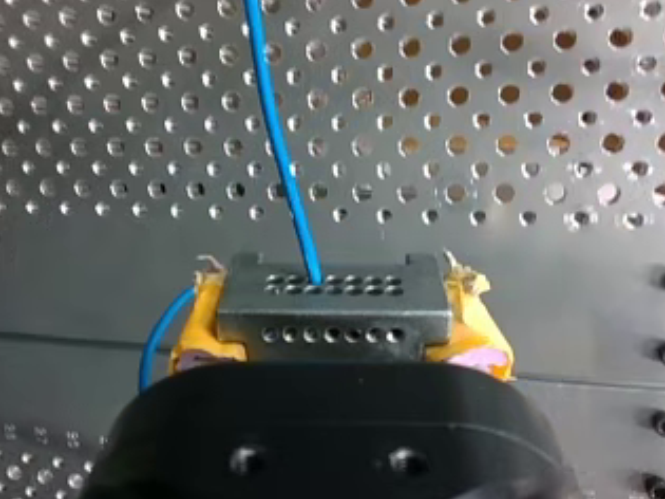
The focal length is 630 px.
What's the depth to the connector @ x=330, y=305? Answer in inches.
About 4.5 inches.
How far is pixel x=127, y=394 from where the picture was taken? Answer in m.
About 0.327 meters.
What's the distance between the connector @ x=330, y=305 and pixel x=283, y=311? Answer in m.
About 0.009 meters.
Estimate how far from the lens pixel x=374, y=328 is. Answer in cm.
About 11.5 centimeters.
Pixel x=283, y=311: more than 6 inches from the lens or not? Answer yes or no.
No.
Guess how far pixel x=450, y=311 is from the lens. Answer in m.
About 0.114 meters.
